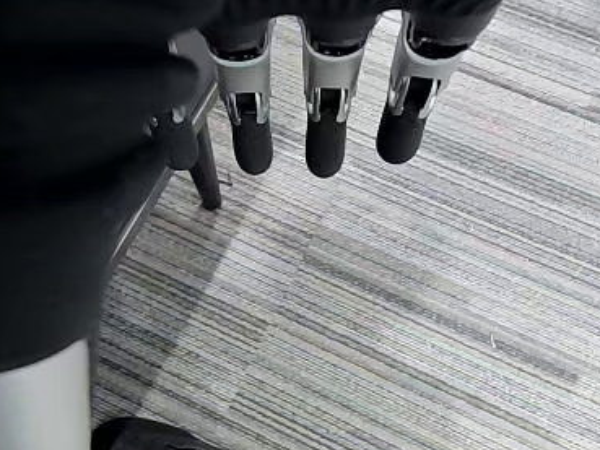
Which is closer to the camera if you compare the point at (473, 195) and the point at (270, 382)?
point at (270, 382)

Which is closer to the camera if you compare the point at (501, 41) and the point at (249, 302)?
point at (249, 302)

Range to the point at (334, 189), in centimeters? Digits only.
64.0

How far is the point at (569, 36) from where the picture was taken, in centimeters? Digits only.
72.0

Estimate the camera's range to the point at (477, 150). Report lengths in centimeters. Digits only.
65.8

